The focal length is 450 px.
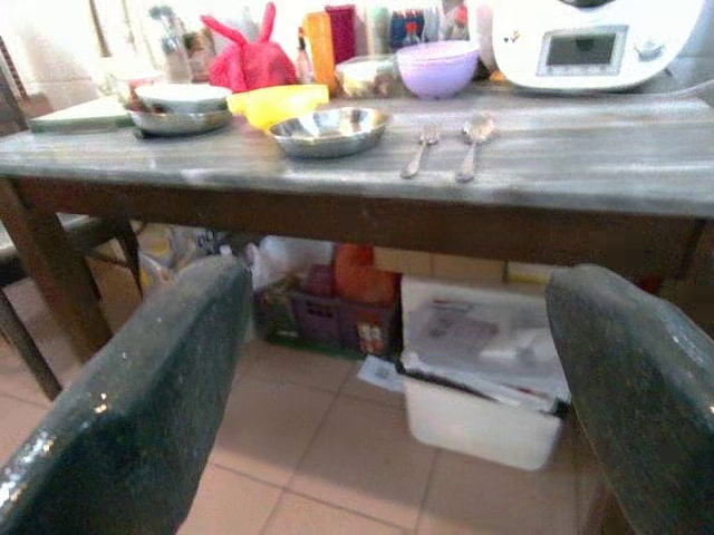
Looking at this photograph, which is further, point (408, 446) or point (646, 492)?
point (408, 446)

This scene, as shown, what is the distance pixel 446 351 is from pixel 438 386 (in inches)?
2.75

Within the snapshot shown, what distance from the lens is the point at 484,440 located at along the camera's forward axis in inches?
36.58

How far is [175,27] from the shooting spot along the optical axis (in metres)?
1.001

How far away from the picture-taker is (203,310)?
73mm

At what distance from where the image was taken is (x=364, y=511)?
897 millimetres

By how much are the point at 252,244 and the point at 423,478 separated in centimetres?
71.7

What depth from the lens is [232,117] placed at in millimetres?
800

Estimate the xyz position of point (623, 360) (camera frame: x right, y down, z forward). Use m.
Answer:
(0.043, 0.016, 0.072)

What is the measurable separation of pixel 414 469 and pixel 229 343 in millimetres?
992

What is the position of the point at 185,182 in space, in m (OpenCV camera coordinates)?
(-0.210, -0.095, 0.552)

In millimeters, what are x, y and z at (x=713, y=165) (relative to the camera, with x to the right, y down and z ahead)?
(334, -88, 423)

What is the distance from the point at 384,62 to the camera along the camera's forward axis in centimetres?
80.5

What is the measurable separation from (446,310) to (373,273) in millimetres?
216

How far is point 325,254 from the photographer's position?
1288 millimetres

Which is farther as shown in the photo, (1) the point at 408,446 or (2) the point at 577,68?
(1) the point at 408,446

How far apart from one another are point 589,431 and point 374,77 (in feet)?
2.669

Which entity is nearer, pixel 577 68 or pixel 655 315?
pixel 655 315

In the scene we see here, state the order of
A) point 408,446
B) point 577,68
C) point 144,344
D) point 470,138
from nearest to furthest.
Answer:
point 144,344 < point 470,138 < point 577,68 < point 408,446

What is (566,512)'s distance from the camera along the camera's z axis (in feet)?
2.807

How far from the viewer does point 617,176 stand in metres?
0.420

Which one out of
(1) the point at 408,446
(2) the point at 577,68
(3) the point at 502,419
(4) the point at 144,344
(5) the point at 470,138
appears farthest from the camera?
(1) the point at 408,446

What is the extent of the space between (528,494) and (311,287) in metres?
0.688
